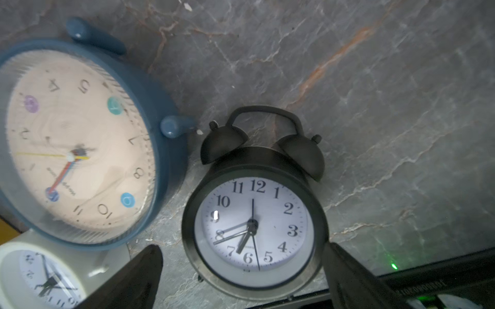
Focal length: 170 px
Which of the white alarm clock seen at (x=50, y=275) or the blue-rimmed round clock seen at (x=93, y=149) leaves more empty space between itself and the top of the image?
The white alarm clock.

The white alarm clock seen at (x=50, y=275) would vanish from the frame earliest under a pan in which direction, right or left?
Right.

